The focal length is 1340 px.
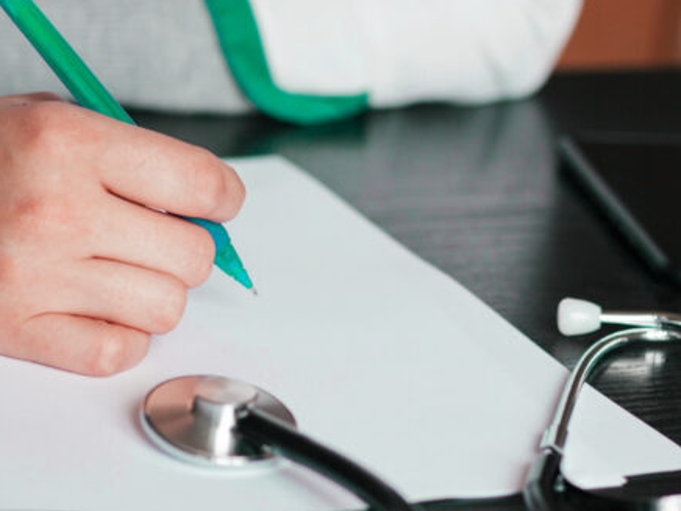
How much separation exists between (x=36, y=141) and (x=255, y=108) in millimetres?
292

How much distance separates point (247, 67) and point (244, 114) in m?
0.03

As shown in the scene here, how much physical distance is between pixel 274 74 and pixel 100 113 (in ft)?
0.80

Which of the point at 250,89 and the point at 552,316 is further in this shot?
the point at 250,89

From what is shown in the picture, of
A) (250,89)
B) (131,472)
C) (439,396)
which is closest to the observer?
(131,472)

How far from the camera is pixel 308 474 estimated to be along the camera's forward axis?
378 millimetres

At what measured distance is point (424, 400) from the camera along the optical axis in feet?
1.44

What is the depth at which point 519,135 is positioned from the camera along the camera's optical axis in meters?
0.74

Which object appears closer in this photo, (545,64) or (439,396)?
(439,396)

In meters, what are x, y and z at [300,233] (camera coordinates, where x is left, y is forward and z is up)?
(0.02, 0.57, 0.01)

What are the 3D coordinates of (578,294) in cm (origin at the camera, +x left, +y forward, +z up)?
(-9, 54, -2)

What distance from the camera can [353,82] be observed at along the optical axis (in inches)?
28.8

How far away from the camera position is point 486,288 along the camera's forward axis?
21.1 inches

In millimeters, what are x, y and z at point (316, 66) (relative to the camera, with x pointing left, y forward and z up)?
(13, 720, 100)

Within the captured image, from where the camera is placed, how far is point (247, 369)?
17.6 inches

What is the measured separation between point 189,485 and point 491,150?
384 mm

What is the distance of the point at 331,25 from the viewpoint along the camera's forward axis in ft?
2.39

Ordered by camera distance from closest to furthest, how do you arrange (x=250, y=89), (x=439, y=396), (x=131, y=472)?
(x=131, y=472) < (x=439, y=396) < (x=250, y=89)

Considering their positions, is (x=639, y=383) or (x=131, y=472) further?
(x=639, y=383)

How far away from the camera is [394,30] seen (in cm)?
74

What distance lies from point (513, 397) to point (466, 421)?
3 cm

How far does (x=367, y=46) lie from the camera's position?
0.74m

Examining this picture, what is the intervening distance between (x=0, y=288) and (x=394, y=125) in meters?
0.34
